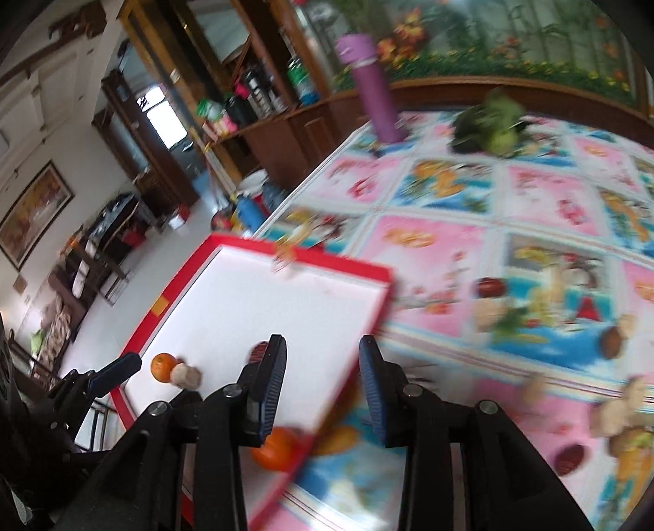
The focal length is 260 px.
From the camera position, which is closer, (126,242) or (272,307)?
(272,307)

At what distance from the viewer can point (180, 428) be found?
6.2cm

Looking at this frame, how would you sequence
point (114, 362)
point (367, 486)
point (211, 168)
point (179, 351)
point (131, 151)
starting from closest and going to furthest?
point (367, 486)
point (114, 362)
point (179, 351)
point (211, 168)
point (131, 151)

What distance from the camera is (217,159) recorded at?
182.4 centimetres

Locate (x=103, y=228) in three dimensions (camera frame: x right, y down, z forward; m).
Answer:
(-2.880, -0.514, 2.381)

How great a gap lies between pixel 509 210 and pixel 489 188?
0.161 feet

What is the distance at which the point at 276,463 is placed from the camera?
4.92 inches

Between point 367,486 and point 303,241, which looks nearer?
point 367,486

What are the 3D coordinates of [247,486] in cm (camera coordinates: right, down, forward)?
(-5.9, 16.5, 13.2)

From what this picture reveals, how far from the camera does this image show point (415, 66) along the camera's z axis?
0.902m

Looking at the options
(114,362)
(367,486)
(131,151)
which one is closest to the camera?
(367,486)

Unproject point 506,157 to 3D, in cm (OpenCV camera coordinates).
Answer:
(26.9, -16.5, 29.3)

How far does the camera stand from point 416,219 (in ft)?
0.896

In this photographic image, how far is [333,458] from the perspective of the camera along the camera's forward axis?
0.140 metres

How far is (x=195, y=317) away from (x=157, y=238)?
3.515 m

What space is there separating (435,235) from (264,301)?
0.619 ft

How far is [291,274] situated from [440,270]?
15.0cm

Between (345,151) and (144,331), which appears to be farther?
(345,151)

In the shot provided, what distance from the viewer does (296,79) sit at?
1.130 meters

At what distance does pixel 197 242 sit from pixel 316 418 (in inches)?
97.34

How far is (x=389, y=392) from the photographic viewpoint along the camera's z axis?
0.081 metres

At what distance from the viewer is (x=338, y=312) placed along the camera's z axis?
22.2 cm

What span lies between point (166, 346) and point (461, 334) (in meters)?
0.312
